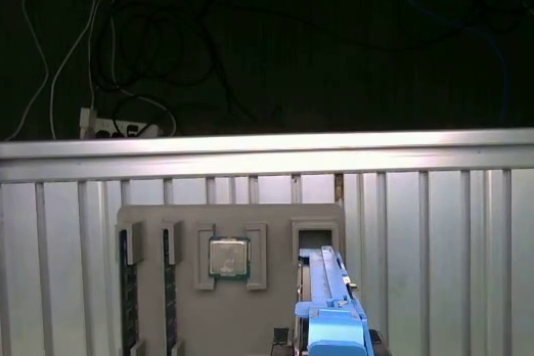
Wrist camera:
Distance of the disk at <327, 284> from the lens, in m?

0.177

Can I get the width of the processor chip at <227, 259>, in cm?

3.6

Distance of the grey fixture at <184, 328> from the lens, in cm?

37.3

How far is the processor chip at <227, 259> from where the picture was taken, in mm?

359

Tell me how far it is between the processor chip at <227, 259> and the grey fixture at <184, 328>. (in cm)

8.1

